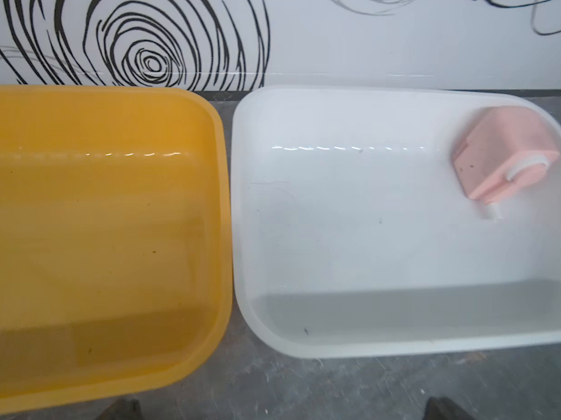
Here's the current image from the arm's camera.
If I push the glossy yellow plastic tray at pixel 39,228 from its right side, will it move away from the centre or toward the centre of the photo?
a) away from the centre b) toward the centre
a
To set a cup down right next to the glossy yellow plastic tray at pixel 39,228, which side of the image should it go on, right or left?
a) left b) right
a
